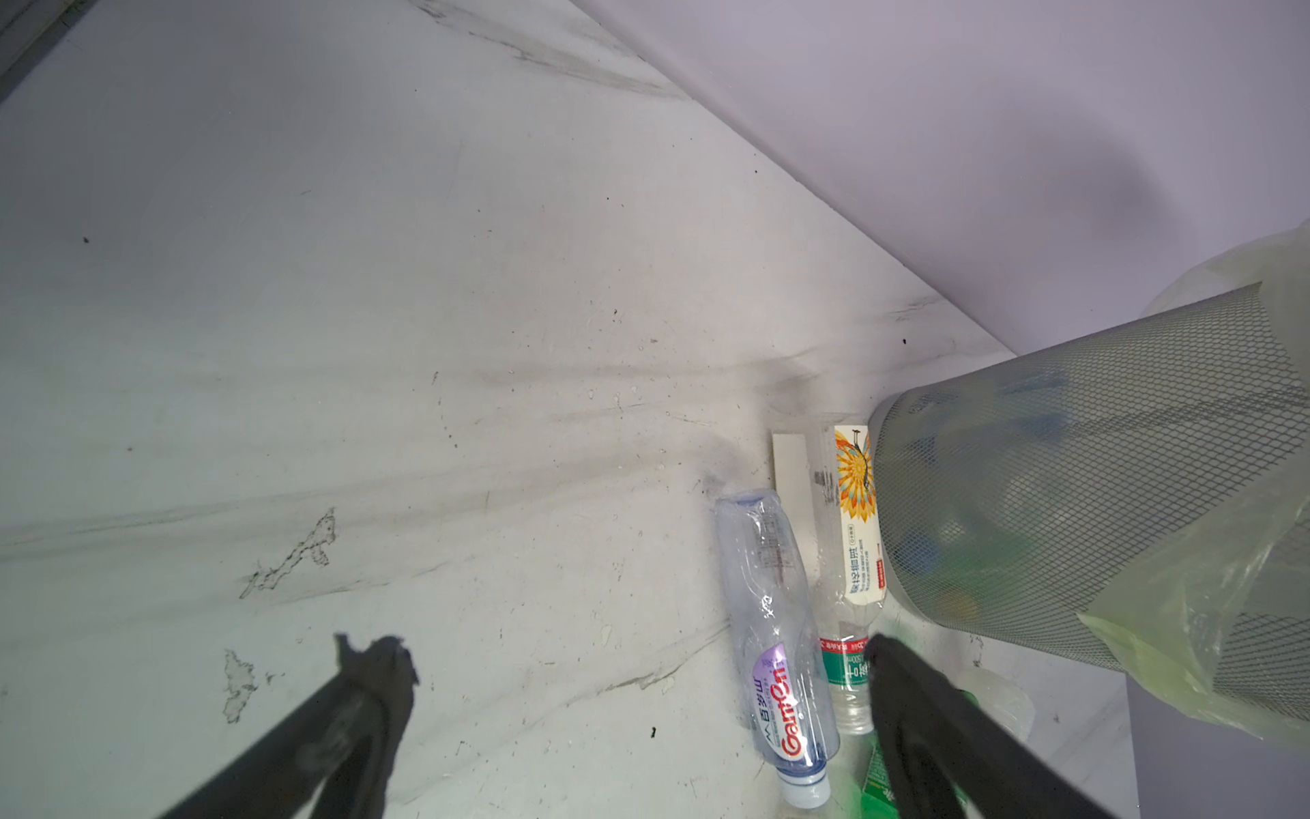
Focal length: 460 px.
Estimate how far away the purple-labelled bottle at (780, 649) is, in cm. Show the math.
Real size ≈ 5.5 cm
Edges: (735, 659), (819, 642)
Size in the image = √((819 − 735)² + (659 − 642)²) = 86 px
Distance from the camera = focal length × real size / size in the image = 460 × 5.5 / 86 = 29.4 cm
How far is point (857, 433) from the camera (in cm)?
33.2
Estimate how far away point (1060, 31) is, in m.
0.335
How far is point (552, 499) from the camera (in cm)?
28.5
